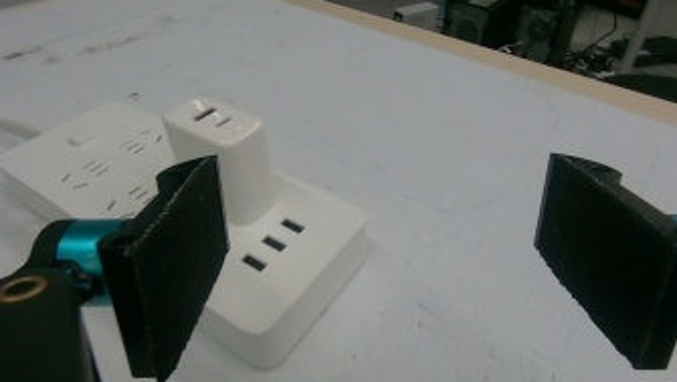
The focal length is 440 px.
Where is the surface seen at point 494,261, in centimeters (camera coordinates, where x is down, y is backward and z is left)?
(3.9, -23.6, -8.5)

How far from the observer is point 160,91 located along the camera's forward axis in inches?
15.09

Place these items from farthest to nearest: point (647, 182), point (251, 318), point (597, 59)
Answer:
point (597, 59), point (647, 182), point (251, 318)

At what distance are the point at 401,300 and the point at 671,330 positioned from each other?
152 millimetres

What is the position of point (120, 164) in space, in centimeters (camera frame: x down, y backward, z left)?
(-1.5, -25.8, 12.7)

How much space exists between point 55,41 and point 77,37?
0.070 feet

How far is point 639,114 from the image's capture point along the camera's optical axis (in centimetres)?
34.8

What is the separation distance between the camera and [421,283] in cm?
22.6

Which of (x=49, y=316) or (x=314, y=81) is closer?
(x=49, y=316)

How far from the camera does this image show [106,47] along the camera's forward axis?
1.500 ft

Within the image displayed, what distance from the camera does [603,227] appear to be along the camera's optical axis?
8.4 cm

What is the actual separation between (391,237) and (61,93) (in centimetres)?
31.9

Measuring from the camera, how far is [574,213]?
0.093 meters

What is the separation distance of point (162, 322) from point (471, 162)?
0.260m

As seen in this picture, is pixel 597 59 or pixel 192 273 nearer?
pixel 192 273

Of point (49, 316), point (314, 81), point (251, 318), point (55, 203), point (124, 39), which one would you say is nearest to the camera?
point (49, 316)

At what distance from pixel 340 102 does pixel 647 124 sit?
0.242 metres

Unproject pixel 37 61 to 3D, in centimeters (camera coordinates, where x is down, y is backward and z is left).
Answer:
(-12.6, -43.4, 29.2)

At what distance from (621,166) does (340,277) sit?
8.61 inches

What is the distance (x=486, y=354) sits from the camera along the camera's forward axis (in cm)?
19.5

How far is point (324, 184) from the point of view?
28.7cm

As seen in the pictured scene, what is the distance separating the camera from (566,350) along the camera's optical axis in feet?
0.642

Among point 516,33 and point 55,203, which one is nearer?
point 55,203
